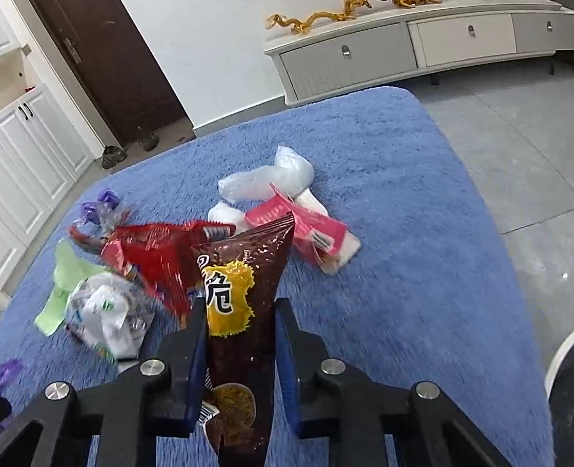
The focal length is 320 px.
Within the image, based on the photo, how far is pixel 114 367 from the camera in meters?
0.186

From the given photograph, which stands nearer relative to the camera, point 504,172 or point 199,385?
point 199,385

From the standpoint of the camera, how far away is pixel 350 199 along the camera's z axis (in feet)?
0.753

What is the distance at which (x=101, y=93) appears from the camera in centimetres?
207.3

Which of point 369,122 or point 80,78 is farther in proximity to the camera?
point 80,78

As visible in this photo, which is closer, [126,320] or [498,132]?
[126,320]

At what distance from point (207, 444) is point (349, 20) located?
1510mm

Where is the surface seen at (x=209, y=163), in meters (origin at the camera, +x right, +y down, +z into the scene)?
(-0.089, -0.082, 0.357)

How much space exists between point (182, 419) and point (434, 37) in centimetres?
153.3

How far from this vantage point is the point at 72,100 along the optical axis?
1.894 m

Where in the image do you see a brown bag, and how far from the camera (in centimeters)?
[240,332], 10.0 centimeters

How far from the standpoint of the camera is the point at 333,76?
48.89 inches

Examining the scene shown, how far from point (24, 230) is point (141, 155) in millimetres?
992

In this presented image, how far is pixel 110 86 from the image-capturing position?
6.704 feet

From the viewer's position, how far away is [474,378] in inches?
4.52

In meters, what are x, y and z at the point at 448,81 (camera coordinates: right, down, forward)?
(0.858, -0.758, 1.338)

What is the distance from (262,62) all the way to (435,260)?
157.3 cm

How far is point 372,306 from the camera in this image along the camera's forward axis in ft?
0.535
